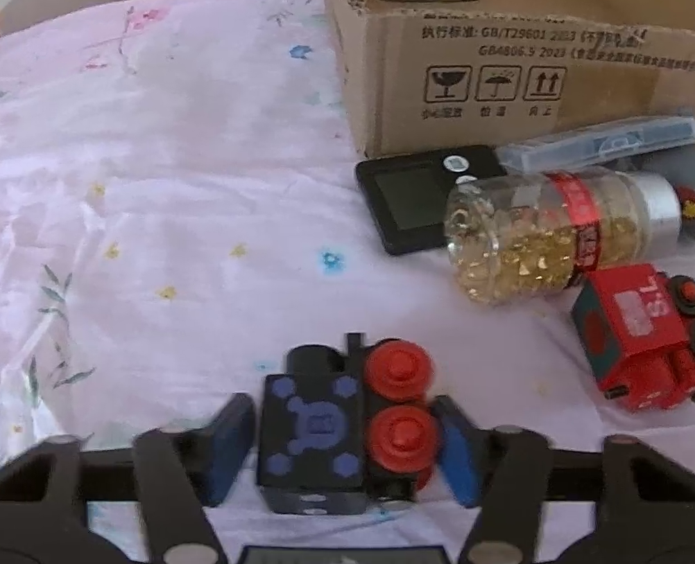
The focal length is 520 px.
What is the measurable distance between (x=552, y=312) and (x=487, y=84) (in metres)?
0.102

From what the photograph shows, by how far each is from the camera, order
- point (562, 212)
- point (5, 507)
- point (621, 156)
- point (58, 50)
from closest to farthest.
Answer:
point (5, 507), point (562, 212), point (621, 156), point (58, 50)

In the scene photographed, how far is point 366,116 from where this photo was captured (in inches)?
8.54

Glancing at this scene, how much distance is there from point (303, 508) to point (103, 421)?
2.99 inches

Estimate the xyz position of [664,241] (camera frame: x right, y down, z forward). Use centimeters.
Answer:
(12.6, -1.6, 17.8)

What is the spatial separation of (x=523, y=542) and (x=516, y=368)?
0.117 m

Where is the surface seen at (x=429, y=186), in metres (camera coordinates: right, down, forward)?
(0.035, -0.041, 0.218)

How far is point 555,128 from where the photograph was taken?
0.233 metres

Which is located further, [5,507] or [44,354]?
[44,354]

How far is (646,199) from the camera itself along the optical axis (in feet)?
0.567

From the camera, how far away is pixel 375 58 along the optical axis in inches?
7.62

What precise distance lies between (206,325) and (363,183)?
0.089 meters

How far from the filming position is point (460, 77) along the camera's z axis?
0.205 m

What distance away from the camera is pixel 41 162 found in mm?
236

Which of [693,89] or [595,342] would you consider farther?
[693,89]

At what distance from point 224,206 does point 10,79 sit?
241mm

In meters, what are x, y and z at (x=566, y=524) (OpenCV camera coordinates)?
(0.068, 0.076, 0.138)

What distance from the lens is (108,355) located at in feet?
0.561

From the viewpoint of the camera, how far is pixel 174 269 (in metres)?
0.196

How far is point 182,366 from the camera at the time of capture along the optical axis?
0.171m

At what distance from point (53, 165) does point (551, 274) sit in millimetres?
239

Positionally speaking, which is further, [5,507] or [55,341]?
[55,341]

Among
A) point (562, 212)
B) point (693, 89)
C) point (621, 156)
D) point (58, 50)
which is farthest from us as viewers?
point (58, 50)
